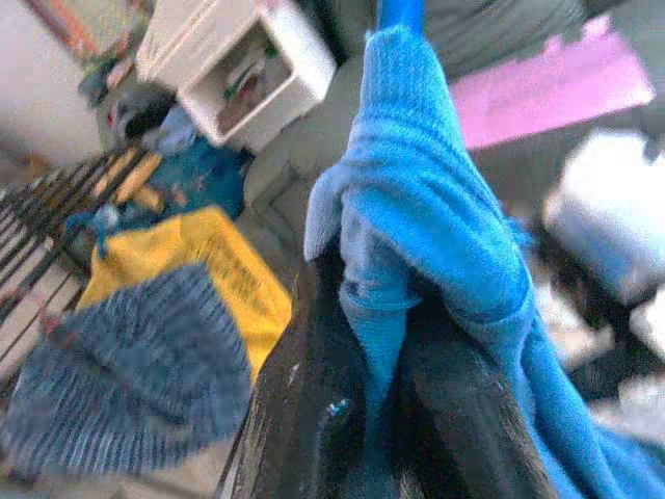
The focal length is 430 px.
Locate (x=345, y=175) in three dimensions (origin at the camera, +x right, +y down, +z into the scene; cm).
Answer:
(0.2, -1.2, 6.6)

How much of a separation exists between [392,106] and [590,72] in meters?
0.99

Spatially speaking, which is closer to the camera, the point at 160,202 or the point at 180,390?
the point at 180,390

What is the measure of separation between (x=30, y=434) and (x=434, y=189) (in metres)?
0.83

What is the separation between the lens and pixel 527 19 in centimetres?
102.6

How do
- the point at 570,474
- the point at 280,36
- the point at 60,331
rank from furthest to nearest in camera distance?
1. the point at 280,36
2. the point at 60,331
3. the point at 570,474

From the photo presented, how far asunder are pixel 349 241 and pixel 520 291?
2.7 centimetres

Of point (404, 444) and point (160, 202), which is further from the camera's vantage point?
point (160, 202)

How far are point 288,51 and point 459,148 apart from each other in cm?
111.1

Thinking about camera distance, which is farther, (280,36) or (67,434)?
(280,36)

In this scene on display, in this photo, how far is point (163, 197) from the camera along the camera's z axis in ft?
3.96

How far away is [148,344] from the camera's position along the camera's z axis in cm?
71.0

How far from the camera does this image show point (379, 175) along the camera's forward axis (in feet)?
0.20

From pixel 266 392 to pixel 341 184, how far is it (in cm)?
3.4

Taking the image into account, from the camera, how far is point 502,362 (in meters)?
0.07

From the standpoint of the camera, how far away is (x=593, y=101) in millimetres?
793

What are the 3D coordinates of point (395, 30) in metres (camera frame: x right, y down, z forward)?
(0.010, -0.037, 0.071)

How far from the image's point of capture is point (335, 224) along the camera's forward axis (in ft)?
0.25

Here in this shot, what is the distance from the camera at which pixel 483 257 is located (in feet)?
0.20

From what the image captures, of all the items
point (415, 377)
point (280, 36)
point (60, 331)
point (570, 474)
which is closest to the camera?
point (415, 377)

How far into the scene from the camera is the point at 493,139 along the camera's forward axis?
0.85 m

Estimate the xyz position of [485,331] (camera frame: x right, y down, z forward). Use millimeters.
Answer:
(23, 13, 65)

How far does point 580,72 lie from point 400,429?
40.33 inches
